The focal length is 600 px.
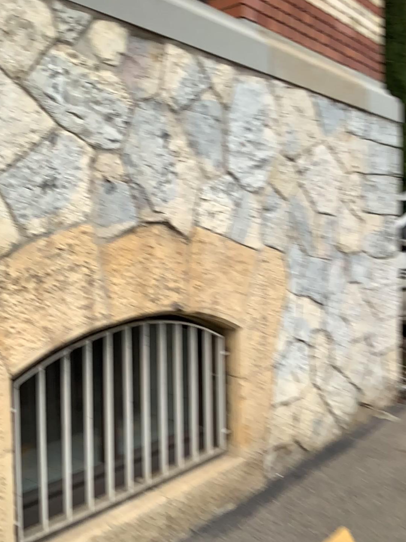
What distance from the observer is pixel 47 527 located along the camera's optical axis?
2.24 m

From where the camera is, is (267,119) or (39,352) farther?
(267,119)

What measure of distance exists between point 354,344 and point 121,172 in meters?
2.25

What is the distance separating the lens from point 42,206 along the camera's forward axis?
209cm

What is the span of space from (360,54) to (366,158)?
749mm

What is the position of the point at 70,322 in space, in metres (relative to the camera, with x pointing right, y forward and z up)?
(-0.48, 2.18, -0.18)

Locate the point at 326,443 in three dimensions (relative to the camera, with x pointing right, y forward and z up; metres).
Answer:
(0.76, 3.67, -1.06)

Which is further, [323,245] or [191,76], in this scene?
[323,245]

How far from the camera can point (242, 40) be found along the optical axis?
2911mm

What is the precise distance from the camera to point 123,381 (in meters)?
2.63

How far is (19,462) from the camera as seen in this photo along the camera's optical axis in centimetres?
208

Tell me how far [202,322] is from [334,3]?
2370 mm

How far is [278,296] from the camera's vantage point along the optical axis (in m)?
3.18

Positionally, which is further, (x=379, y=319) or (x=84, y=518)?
(x=379, y=319)

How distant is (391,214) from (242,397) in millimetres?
2067

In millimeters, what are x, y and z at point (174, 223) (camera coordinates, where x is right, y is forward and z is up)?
(-124, 2600, 208)

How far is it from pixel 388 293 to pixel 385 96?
1423 mm

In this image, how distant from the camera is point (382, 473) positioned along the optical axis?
3384mm

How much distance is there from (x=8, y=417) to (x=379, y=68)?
3.70 m

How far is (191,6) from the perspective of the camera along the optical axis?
108 inches

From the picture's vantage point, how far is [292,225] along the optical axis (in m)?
3.35

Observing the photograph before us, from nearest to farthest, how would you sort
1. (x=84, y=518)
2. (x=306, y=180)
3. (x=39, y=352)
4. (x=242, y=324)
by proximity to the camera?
(x=39, y=352) → (x=84, y=518) → (x=242, y=324) → (x=306, y=180)

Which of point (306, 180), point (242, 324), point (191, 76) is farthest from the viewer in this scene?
point (306, 180)
